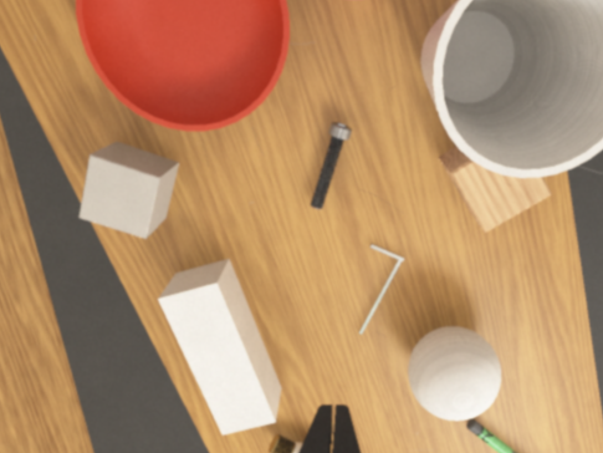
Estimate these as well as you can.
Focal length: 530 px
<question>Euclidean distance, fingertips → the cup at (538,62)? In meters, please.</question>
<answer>0.210m</answer>
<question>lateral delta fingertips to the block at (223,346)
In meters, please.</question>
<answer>0.074m to the left</answer>
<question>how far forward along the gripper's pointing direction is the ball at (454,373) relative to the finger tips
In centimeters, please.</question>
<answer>15.7cm</answer>
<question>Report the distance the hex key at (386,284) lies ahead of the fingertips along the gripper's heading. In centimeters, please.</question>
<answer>20.5cm</answer>
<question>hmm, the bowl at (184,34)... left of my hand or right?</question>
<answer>left</answer>
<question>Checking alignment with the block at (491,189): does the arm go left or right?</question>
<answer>right</answer>
